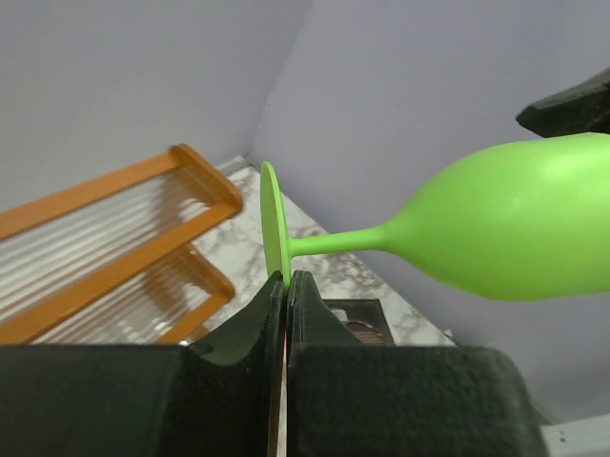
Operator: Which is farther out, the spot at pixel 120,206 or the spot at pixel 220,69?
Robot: The spot at pixel 220,69.
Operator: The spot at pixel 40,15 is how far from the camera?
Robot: Approximately 37.7cm.
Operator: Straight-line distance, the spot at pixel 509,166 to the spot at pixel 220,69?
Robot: Approximately 61.2cm.
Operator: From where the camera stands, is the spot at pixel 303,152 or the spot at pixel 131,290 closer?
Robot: The spot at pixel 131,290.
